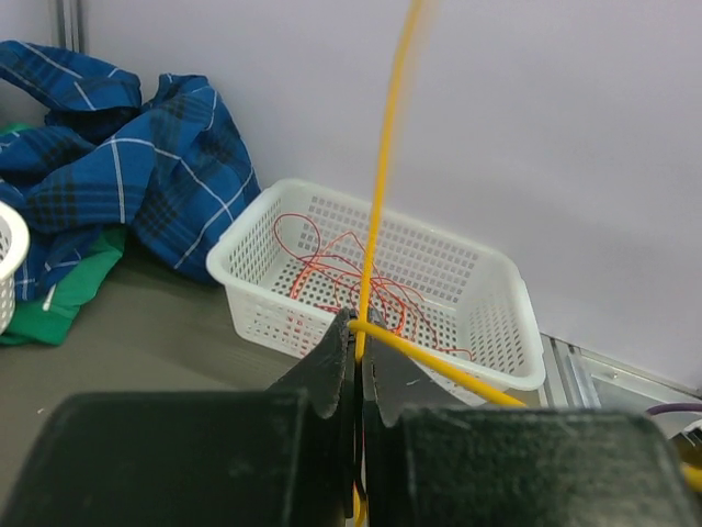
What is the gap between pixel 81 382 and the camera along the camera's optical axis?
0.378 m

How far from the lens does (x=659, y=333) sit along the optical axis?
0.623 metres

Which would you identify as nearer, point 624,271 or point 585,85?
point 585,85

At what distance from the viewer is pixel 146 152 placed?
0.411 metres

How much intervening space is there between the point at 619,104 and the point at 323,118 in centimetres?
35.7

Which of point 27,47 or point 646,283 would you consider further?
point 646,283

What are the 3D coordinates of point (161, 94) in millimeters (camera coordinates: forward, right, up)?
(521, -239, 207)

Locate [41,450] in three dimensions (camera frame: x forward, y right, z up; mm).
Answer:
(32, -24, -14)

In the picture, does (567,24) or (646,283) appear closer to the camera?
(567,24)

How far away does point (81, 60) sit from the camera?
0.499 metres

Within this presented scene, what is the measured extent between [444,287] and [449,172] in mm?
164

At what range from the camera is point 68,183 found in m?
0.366

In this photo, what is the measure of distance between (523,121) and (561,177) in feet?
0.291

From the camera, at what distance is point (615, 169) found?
526 mm

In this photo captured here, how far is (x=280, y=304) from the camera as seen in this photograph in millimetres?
388

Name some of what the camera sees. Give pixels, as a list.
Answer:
- yellow cable (381, 187)

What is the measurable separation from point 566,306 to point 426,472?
67.7cm

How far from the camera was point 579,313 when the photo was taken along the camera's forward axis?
2.076 feet
